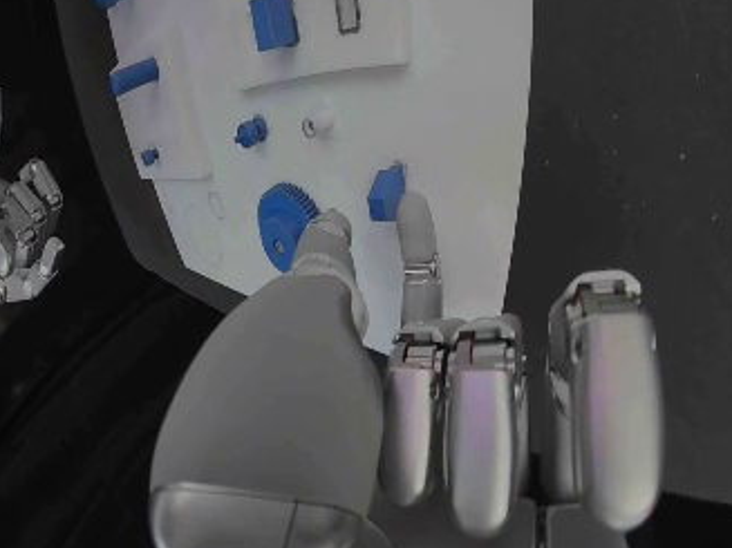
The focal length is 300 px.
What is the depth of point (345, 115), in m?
0.143
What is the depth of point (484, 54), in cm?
10.3
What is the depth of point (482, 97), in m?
0.112
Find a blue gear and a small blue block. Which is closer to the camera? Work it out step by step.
Blue gear: pixel (285, 211), depth ≈ 17.8 cm
Small blue block: pixel (274, 10), depth ≈ 10.8 cm
Compare the depths: 10.8 < 17.8
Answer: small blue block
